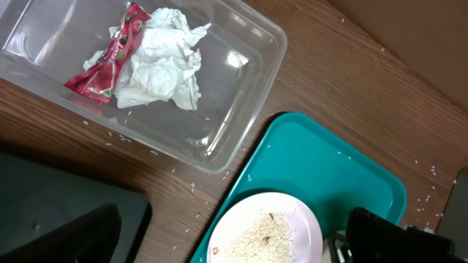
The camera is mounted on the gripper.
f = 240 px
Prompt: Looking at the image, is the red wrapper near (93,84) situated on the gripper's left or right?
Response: left

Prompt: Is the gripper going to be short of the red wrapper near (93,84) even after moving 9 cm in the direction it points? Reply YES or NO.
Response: YES

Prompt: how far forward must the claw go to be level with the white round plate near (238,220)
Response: 7.8 in

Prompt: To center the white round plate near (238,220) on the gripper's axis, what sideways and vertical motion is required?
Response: right by 0.2 in / down by 8.3 in

